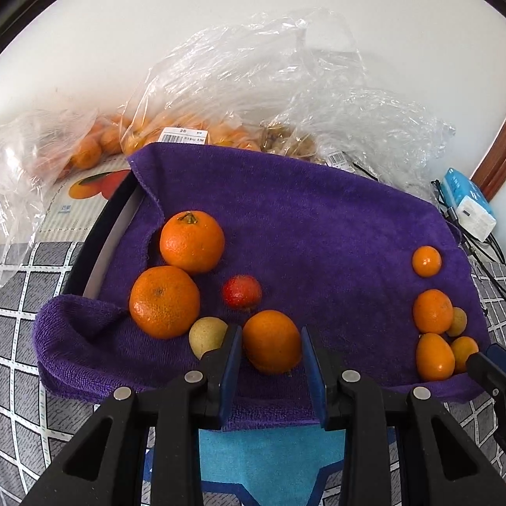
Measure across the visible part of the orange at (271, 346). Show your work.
Real size ≈ 3.5 cm
Edge pixels: (270, 309), (273, 374)
Size in pixels = √((273 - 270)² + (374 - 309)²) = 65 px
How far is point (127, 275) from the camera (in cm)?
13.6
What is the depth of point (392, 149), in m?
0.28
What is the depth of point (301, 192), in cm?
22.1
